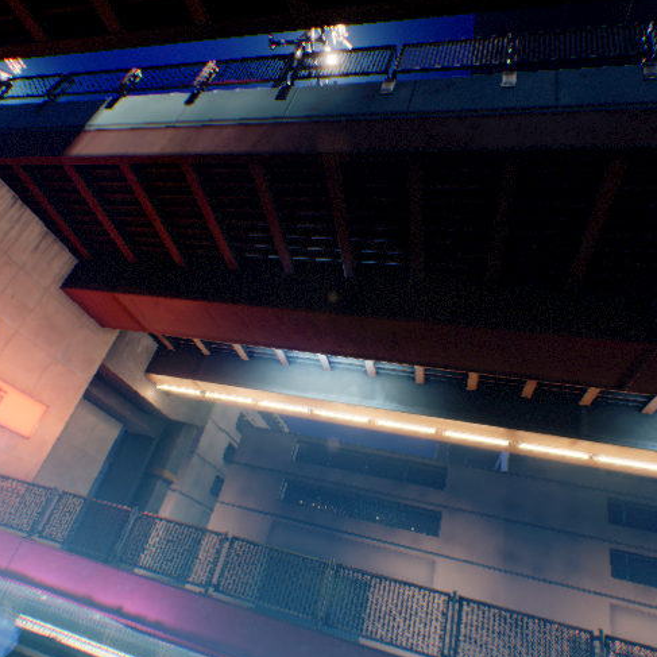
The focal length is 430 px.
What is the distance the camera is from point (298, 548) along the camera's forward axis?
91.6 feet

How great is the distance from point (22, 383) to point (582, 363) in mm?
15263

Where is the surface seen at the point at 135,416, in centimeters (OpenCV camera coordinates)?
(-891, 413, 1982)

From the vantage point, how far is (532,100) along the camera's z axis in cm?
870

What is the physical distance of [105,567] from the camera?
9.13 m

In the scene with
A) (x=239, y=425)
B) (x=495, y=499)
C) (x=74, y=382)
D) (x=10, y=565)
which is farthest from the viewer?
(x=239, y=425)

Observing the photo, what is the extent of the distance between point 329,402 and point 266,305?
5619 millimetres

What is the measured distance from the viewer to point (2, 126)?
12.9 m

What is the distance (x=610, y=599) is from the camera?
22912mm

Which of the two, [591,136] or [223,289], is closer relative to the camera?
[591,136]

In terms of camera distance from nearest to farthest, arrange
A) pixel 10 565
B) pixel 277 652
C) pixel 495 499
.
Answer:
1. pixel 277 652
2. pixel 10 565
3. pixel 495 499

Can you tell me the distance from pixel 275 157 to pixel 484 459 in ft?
174

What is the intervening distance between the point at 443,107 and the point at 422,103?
473mm

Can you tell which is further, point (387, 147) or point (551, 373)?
point (551, 373)

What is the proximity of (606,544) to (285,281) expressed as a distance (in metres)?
25.8

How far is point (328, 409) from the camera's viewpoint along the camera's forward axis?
1641cm

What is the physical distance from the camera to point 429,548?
26.2 metres

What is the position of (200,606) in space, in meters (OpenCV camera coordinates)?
(-2.57, 5.61, 8.31)

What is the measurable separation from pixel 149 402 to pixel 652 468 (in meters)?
19.1

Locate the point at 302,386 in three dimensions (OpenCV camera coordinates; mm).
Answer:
(-961, 2260, 16277)

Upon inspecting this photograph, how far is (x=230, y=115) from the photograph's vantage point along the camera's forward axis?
35.0 ft

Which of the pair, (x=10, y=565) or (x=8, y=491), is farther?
(x=8, y=491)

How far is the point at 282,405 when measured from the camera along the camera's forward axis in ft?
56.1
